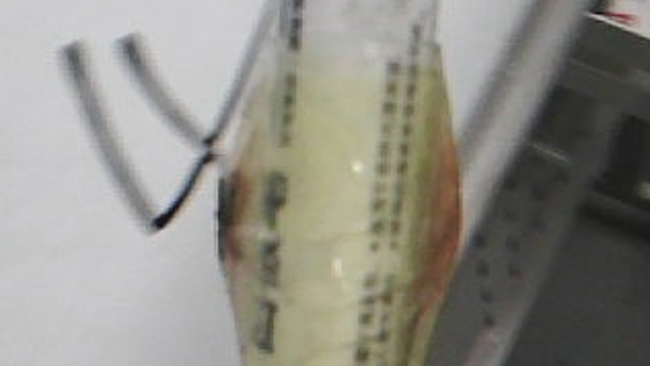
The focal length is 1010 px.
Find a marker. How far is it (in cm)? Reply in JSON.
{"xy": [338, 216], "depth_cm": 9.7}
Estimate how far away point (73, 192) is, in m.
0.230
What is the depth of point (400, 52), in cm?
9.5
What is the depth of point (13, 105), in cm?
22.2
